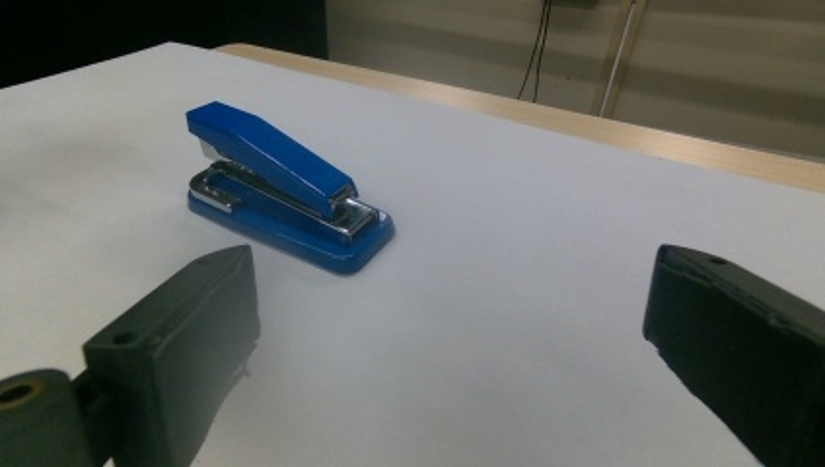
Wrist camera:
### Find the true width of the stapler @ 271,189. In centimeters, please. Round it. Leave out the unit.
6

